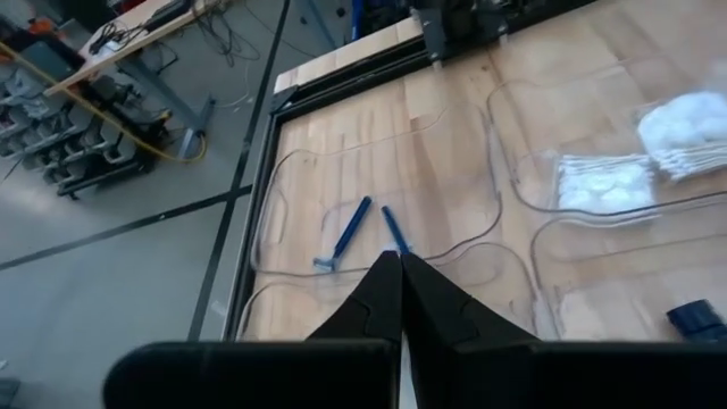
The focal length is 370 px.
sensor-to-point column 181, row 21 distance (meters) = 1.77
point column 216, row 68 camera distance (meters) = 3.27
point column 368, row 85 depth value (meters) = 0.65
